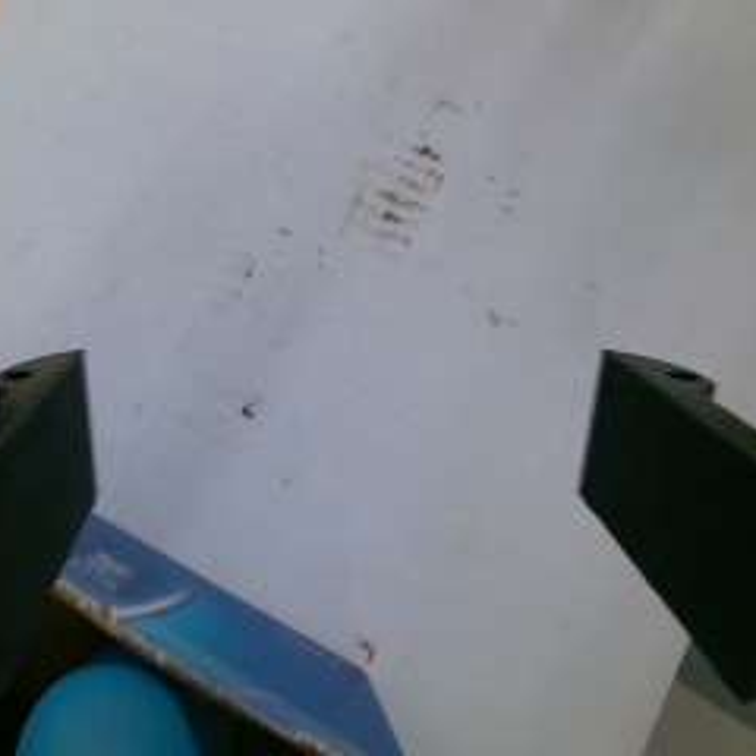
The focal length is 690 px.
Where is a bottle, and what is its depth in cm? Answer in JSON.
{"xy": [108, 710], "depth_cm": 18.2}
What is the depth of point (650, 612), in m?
0.350
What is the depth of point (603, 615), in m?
0.349
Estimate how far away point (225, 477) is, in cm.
35.7
